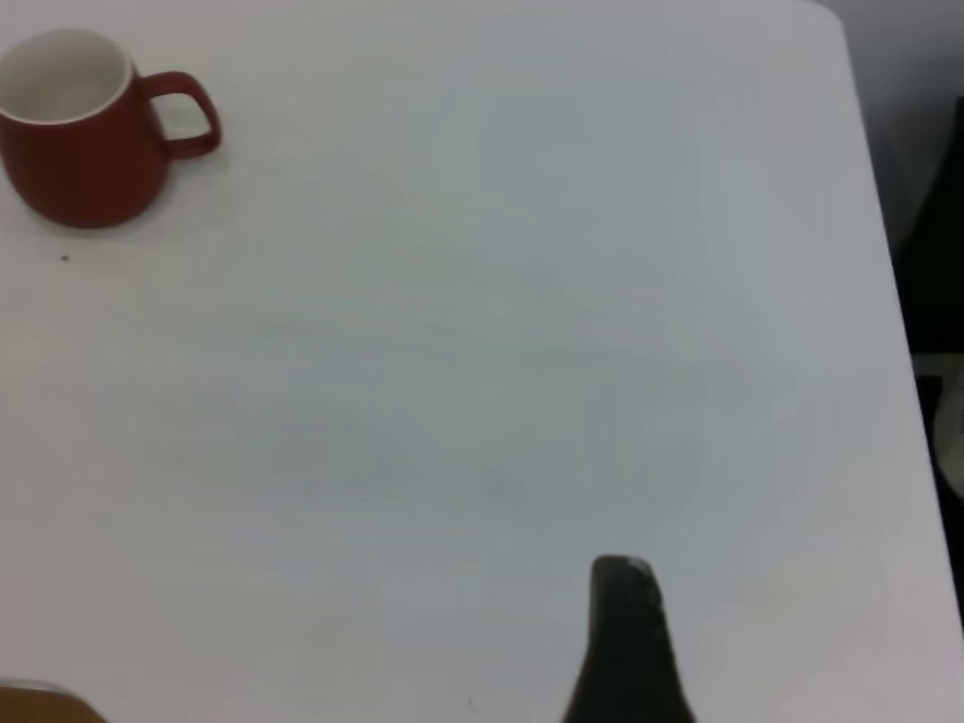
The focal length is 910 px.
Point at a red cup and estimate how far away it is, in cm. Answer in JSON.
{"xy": [85, 149], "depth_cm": 50.2}
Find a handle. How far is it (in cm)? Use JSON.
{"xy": [166, 83], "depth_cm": 53.9}
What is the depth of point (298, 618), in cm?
45.3
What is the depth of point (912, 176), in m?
0.96
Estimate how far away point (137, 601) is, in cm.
45.3
